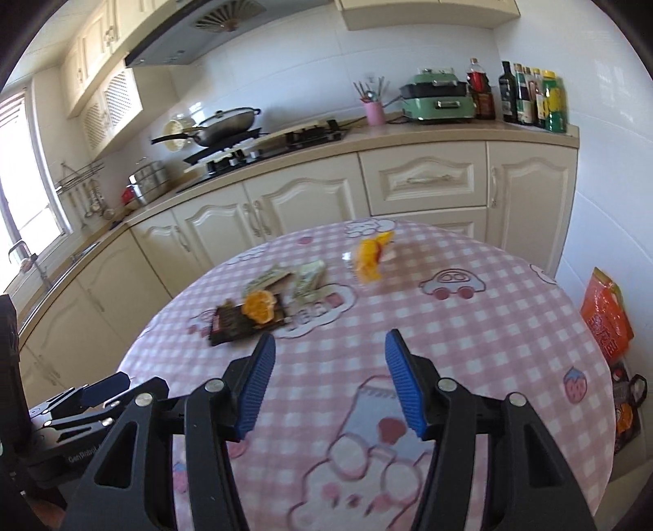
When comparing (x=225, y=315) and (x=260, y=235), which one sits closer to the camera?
(x=225, y=315)

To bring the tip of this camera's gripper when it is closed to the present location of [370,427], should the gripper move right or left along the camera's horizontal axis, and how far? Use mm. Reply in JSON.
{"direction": "right", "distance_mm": 28}

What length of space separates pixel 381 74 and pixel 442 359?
1255 mm

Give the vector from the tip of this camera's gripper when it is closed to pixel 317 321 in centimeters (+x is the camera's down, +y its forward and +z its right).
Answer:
(1.2, 12.0, -1.3)

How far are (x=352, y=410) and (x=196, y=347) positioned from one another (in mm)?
196

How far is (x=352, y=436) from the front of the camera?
14.7 centimetres

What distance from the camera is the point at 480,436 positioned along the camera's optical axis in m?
0.118

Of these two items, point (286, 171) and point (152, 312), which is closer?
point (286, 171)

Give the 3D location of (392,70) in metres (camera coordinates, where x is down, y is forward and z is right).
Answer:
(-0.962, 0.877, 0.302)

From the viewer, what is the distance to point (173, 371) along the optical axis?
0.233 m

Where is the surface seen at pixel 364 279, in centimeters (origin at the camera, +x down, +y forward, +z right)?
(0.6, 25.1, 3.5)

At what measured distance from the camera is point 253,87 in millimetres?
1020

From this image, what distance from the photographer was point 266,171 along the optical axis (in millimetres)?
756

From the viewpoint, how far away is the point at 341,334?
228 mm

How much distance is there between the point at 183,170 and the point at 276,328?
1619 mm

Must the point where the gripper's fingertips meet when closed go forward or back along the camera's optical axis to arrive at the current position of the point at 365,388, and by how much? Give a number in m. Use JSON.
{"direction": "forward", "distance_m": 0.048}

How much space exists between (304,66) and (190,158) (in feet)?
2.336

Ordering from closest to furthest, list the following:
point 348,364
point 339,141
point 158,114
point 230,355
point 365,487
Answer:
point 365,487
point 348,364
point 230,355
point 339,141
point 158,114

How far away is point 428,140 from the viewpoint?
0.612 m

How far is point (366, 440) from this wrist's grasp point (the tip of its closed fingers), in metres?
0.082

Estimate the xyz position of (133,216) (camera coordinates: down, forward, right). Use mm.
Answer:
(-301, 1012, -1037)

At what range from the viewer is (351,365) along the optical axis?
0.649 ft

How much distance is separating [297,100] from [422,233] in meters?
1.132

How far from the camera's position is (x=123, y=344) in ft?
3.019

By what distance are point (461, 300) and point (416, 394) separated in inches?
6.83

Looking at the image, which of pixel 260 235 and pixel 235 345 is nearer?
pixel 235 345

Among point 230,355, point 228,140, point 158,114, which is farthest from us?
point 158,114
